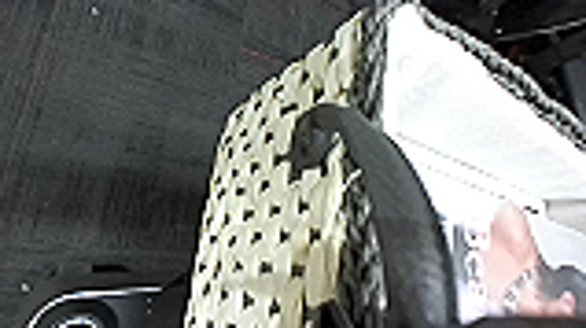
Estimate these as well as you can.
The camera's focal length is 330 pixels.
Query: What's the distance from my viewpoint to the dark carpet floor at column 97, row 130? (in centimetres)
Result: 72.5 centimetres.
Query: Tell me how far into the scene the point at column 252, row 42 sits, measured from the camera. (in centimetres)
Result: 100.5 centimetres.
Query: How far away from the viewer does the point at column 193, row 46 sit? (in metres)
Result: 0.898 metres.
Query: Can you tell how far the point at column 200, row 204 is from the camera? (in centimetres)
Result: 80.5 centimetres.
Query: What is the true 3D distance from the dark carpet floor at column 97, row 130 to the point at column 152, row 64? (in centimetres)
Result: 21.8 centimetres.
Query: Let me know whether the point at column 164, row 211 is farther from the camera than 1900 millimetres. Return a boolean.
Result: False
